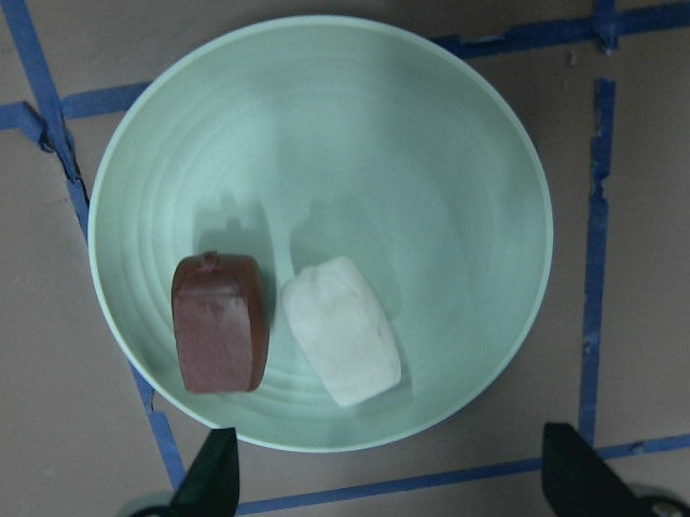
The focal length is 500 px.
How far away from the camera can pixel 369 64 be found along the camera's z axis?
0.648 feet

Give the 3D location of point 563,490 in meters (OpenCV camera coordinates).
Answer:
(0.057, 0.061, 0.132)

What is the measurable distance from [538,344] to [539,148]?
4.16 inches

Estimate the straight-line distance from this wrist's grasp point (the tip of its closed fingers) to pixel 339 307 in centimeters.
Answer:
6.5

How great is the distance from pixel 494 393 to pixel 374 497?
9.9 centimetres

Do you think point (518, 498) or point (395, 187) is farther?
point (518, 498)

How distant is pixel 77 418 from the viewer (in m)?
0.270

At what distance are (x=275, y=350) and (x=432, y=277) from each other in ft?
0.289

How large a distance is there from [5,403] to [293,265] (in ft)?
0.570

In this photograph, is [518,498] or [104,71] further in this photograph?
[518,498]

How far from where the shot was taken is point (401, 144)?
21.9cm

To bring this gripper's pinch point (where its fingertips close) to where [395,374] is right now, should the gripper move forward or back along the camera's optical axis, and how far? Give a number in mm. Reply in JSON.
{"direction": "forward", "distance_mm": 59}

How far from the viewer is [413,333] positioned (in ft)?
0.835

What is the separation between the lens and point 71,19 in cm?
19.9

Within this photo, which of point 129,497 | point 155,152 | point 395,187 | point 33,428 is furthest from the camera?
point 129,497

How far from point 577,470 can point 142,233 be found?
0.618ft

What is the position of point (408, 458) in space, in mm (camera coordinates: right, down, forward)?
(35, 116, 294)

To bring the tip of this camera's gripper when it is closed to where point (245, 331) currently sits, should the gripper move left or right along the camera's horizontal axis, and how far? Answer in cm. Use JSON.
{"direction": "left", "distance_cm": 5.4}

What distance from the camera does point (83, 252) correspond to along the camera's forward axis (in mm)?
235

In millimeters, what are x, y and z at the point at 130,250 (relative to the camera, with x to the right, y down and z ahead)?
(-95, -4, 220)

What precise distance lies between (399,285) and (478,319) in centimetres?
4.2

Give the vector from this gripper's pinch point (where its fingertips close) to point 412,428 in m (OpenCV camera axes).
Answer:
(0.020, 0.027, 0.092)

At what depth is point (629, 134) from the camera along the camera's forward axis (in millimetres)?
229

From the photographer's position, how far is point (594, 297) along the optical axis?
10.25 inches

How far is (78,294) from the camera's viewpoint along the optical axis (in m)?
0.243

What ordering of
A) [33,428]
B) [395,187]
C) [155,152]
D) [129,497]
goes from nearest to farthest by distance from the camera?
1. [155,152]
2. [395,187]
3. [33,428]
4. [129,497]

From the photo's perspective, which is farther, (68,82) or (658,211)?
(658,211)
